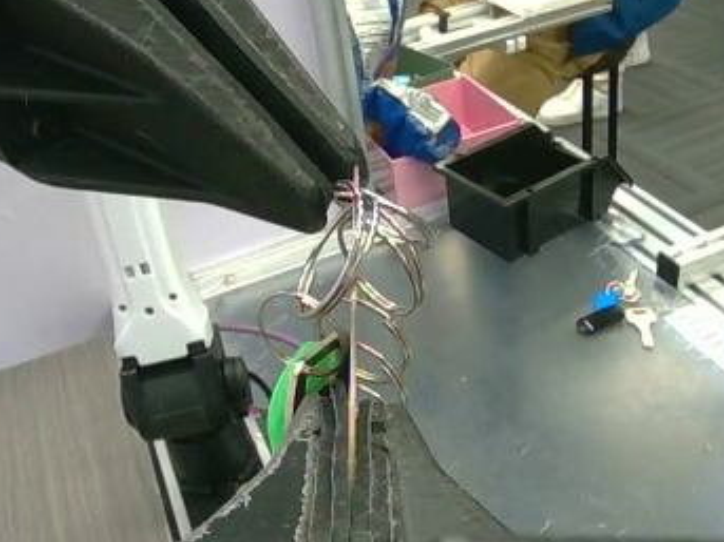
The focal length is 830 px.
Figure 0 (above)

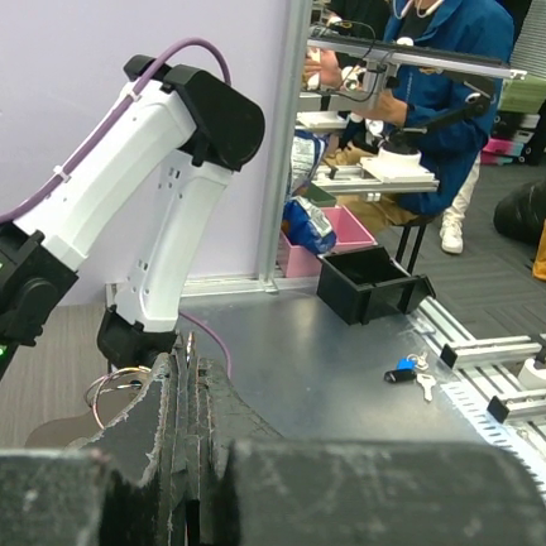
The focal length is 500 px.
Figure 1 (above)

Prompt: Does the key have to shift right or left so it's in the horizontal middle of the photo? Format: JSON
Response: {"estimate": "left"}

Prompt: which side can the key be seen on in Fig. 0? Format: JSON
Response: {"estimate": "right"}

